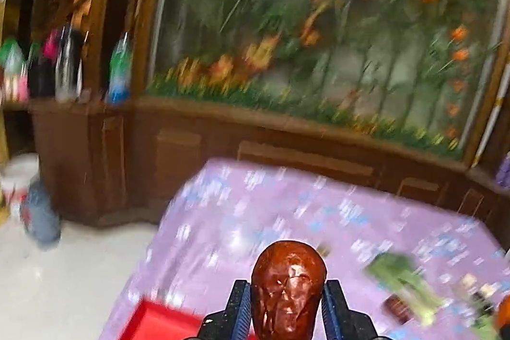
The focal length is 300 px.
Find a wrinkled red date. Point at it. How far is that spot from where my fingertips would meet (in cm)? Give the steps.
Where the fingertips would meet: at (286, 288), depth ~ 13.1 cm
Wrinkled red date: at (288, 303), depth ~ 10.7 cm
Ahead = object depth - fingertip depth = 10.7 - 13.1 = -2.4 cm
Right of the fingertips ~ 0.1 cm
Down from the fingertips ~ 0.0 cm
Total distance = sqrt(ahead**2 + right**2 + down**2) = sqrt((-2.4)**2 + 0.1**2 + 0.0**2) = 2.4 cm
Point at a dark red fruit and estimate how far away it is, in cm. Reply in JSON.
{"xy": [399, 308], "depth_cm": 43.7}
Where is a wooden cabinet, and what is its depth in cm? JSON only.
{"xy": [298, 150], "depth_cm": 139.9}
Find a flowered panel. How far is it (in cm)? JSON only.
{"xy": [336, 23], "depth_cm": 114.5}
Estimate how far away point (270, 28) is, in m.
1.153
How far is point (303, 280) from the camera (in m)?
0.111
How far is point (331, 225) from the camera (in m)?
0.641
